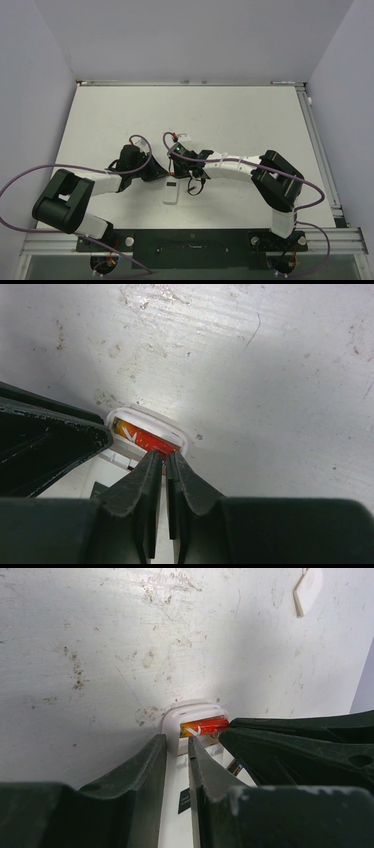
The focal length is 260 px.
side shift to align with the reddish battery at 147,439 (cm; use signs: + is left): 1.0
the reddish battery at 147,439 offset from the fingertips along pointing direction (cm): 1.3
